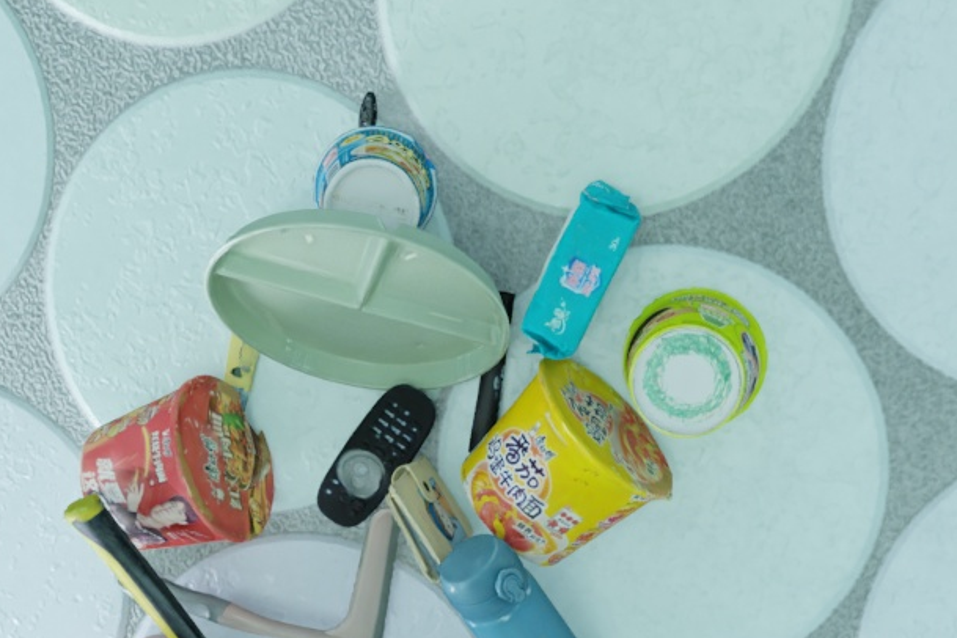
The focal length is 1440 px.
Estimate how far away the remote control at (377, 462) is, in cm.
117.5
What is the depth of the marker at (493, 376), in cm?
114.4
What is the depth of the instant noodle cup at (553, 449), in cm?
109.6
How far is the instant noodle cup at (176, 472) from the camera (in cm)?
116.3
